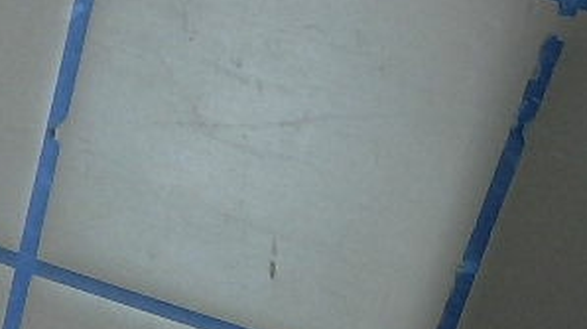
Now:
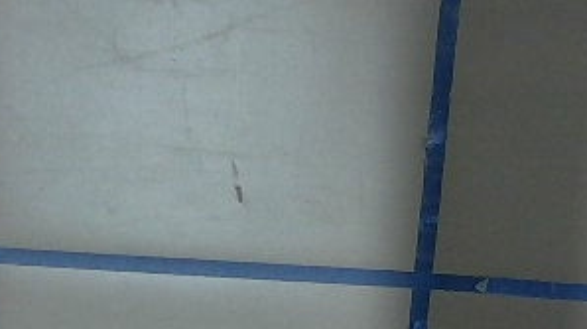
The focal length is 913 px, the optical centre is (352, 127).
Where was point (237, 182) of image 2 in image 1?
[273, 259]
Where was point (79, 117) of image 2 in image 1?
[147, 165]
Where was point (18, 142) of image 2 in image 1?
[86, 173]
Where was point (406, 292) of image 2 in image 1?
out of view
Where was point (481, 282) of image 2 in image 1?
out of view
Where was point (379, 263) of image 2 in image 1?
out of view
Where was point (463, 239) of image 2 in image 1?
out of view
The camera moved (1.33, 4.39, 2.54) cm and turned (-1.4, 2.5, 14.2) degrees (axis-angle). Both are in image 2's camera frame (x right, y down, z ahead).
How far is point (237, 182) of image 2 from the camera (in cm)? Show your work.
Match in image 1: (273, 259)
Lens distortion: small
Corrected for the turn = (273, 259) rotated by (1.4, -2.5, -14.2) degrees = (266, 257)
Disparity in y = 257 - 182 = 75 px
Pixels from centre = 257 - 127 = 130 px
Depth = (focal length * move down - pixels from centre * move ahead) / disparity = (913 * 4.39 - 130 * 2.54) / 75 = (4008.07 - 330.2) / 75 = 3677.87 / 75 = 49.0 cm
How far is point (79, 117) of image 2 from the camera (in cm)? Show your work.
Match in image 1: (147, 165)
Lens distortion: small
Corrected for the turn = (147, 165) rotated by (1.4, -2.5, -14.2) degrees = (118, 198)
Disparity in y = 198 - 117 = 81 px
Pixels from centre = 198 - 127 = 71 px
Depth = (focal length * move down - pixels from centre * move ahead) / disparity = (913 * 4.39 - 71 * 2.54) / 81 = (4008.07 - 180.34) / 81 = 3827.73 / 81 = 47.3 cm
